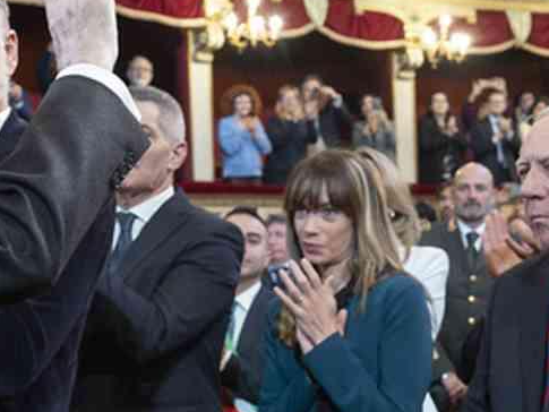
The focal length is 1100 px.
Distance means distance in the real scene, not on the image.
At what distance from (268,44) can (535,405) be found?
879 cm

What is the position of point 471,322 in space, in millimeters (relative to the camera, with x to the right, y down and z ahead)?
(851, 504, 5022)

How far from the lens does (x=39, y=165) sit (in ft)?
3.49

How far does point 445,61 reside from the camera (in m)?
13.4

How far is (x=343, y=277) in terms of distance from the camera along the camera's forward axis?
2536 millimetres

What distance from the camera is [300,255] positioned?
2.61 m

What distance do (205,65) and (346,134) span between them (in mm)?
1471

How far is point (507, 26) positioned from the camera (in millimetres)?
12606

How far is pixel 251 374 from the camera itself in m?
4.04

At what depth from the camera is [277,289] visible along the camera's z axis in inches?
94.0

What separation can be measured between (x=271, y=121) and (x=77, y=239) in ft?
29.0

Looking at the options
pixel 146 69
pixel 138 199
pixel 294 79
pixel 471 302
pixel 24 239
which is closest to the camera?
pixel 24 239

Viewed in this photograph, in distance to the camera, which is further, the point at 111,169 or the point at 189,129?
the point at 189,129

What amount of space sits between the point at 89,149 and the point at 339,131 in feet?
30.6

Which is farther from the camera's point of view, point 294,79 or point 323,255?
point 294,79

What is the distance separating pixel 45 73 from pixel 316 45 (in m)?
5.27

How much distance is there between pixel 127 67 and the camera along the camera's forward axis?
32.1 feet

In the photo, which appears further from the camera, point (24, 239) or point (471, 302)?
point (471, 302)

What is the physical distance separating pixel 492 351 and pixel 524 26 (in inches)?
431

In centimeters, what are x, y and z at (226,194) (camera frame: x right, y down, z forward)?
(-40, -10, 923)

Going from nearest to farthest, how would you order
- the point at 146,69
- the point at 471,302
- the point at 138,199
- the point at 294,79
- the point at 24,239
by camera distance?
1. the point at 24,239
2. the point at 138,199
3. the point at 471,302
4. the point at 146,69
5. the point at 294,79

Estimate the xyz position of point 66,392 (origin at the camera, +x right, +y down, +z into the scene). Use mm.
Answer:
(-301, 269, 1586)

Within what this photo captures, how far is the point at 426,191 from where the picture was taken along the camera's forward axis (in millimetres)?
11323
